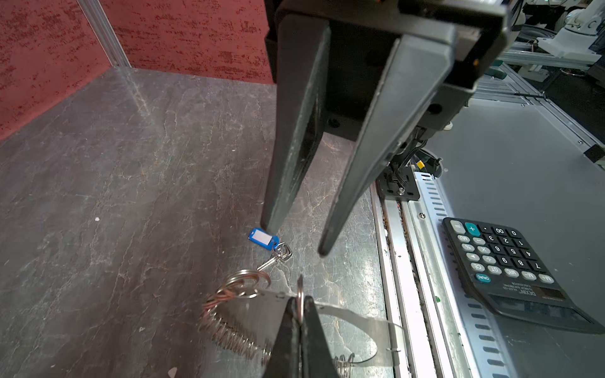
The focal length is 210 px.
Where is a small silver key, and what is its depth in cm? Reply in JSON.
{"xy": [282, 254], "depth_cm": 30.3}
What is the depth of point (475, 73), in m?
0.091
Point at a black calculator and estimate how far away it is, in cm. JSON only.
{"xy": [507, 278], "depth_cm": 27.0}
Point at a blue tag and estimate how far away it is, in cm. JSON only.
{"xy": [255, 237], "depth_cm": 31.5}
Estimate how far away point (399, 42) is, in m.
0.079
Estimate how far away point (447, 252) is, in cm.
31.8
